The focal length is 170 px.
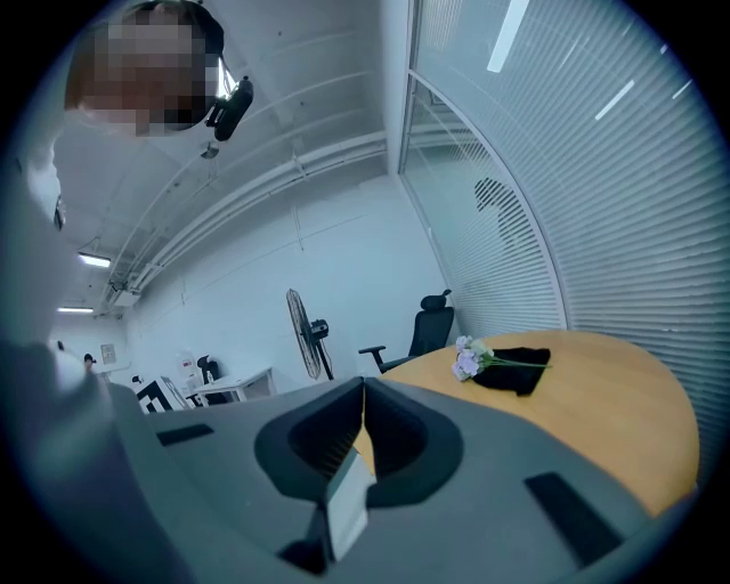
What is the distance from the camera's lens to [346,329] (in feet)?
6.116

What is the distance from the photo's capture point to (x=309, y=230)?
79.39 inches

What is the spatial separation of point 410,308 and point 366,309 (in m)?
0.471

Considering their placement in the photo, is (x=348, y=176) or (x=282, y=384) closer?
(x=282, y=384)

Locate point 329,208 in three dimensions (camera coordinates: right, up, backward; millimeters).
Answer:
(-483, 1070, -2031)

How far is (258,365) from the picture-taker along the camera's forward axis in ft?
6.298

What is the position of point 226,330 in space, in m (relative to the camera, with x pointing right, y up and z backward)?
(-1.983, -0.546, -1.985)

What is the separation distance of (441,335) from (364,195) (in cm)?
185.3

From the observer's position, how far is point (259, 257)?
2.038m

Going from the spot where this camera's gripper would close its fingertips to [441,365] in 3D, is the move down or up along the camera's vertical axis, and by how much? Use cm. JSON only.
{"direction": "down", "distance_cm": 26.6}

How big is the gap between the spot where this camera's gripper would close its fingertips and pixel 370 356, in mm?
1835

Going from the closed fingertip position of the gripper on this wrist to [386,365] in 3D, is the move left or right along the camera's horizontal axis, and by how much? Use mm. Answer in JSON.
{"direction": "right", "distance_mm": 114}

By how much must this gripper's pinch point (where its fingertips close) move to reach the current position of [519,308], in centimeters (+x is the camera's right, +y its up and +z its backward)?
(81.9, -3.7, -62.1)

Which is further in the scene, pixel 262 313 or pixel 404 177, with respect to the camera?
pixel 262 313

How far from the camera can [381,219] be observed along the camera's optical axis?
1940 millimetres

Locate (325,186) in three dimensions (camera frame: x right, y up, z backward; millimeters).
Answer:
(-559, 1432, -2076)

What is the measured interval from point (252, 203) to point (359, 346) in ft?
7.151

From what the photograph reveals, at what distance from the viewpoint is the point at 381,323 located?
1827 mm

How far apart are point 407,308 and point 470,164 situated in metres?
1.403

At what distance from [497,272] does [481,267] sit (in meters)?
0.156

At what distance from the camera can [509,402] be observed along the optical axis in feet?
1.009

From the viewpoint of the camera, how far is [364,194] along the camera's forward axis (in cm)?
200.7

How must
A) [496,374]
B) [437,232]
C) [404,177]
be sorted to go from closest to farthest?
[496,374], [437,232], [404,177]

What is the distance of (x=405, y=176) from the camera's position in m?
1.693

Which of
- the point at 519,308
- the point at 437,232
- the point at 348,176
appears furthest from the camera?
the point at 348,176

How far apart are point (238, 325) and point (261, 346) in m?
0.456

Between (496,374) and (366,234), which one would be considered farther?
(366,234)
